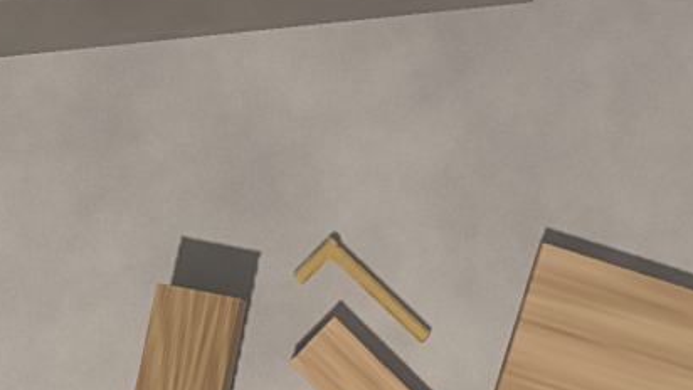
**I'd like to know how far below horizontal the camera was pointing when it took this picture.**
82°

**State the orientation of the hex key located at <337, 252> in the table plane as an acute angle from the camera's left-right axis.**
44°

